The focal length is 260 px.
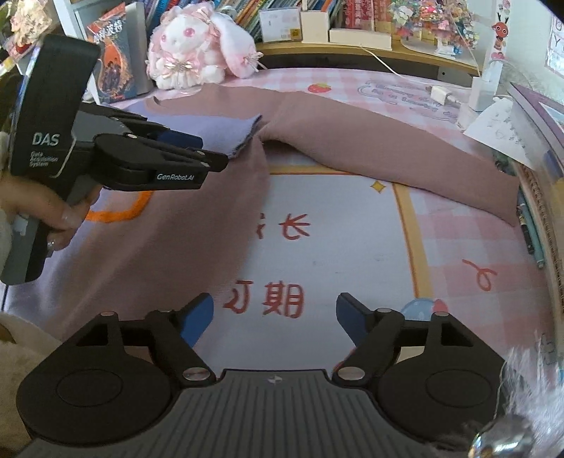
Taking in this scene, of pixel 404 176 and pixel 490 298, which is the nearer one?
pixel 490 298

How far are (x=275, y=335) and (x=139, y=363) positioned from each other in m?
0.120

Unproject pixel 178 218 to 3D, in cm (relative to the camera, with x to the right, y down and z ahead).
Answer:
(-8.4, -1.5, 22.4)

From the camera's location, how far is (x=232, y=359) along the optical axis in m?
0.158

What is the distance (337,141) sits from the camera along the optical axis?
26.3 centimetres

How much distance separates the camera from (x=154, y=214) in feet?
0.762

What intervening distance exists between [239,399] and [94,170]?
140 millimetres

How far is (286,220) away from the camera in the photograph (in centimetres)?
21.9

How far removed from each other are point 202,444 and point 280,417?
1.6cm

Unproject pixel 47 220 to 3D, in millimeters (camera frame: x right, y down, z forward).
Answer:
(-141, -9, 120)

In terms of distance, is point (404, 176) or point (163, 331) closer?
point (163, 331)

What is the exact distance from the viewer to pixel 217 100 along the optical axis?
0.356 meters

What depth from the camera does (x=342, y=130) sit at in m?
0.272

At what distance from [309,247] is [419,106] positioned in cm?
30.2

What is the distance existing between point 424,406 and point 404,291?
143 mm

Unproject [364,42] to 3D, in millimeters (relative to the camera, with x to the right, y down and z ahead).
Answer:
(179, -374, 388)

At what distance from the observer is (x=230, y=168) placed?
0.250 metres

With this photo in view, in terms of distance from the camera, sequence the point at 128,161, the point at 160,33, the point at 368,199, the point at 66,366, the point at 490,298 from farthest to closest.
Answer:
the point at 160,33, the point at 368,199, the point at 490,298, the point at 128,161, the point at 66,366

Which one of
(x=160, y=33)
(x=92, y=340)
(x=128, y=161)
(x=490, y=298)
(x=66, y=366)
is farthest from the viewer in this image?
(x=160, y=33)

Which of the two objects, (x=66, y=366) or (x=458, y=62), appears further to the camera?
(x=458, y=62)

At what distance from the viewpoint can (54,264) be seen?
214 millimetres

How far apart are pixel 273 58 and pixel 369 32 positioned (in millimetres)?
212

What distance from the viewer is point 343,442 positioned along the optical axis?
0.116 ft
